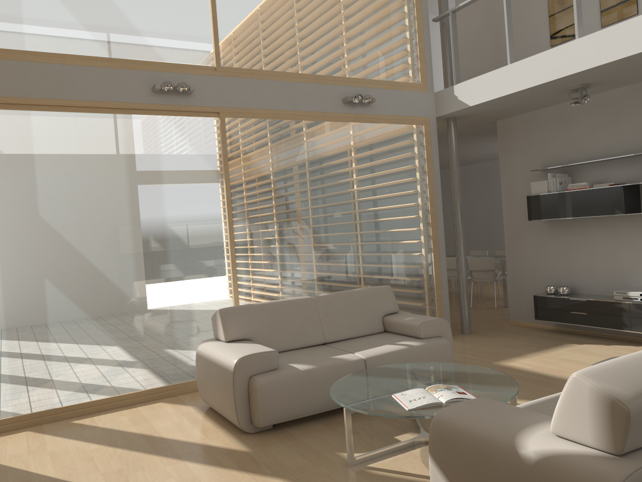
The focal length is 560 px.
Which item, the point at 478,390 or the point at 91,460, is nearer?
the point at 478,390

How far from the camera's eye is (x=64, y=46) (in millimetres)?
4774

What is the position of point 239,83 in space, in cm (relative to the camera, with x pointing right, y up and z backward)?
(-81, 157, -553)

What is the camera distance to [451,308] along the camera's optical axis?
29.8 ft

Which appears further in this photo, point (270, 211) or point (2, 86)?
point (270, 211)

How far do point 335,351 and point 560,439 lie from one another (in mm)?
2612

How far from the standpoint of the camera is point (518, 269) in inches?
286

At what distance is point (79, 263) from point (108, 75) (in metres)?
1.68

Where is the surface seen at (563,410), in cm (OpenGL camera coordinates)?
(90, -63, -206)

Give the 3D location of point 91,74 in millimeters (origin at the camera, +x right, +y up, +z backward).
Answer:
(-2000, 1447, -4853)

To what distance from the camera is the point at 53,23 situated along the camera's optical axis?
4.73 meters

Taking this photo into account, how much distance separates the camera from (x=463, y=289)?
690 cm

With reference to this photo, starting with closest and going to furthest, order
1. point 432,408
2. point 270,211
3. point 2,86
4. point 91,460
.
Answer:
point 432,408 → point 91,460 → point 2,86 → point 270,211

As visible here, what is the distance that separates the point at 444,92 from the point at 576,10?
70.4 inches

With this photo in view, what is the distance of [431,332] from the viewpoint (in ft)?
15.9

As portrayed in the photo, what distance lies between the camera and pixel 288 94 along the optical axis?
5805 millimetres

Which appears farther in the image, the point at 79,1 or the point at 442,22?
the point at 442,22

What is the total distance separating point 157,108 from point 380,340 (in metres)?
2.93

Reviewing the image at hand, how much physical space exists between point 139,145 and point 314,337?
2.35 m

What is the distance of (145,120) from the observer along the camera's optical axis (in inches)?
201

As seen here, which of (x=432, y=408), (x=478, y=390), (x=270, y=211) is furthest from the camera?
(x=270, y=211)

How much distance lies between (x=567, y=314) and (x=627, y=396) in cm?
478

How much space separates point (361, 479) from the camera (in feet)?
10.3
